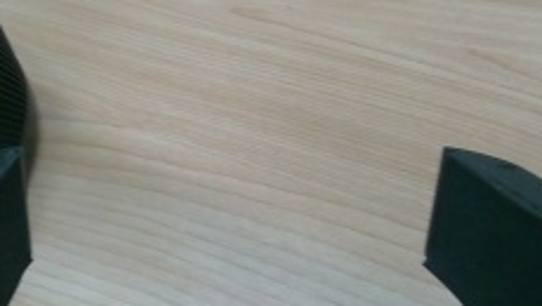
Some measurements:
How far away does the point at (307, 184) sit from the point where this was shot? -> Its depth is about 8.3 inches.
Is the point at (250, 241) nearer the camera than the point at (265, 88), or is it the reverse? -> The point at (250, 241) is closer to the camera.
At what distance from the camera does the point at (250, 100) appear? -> 9.4 inches or so.
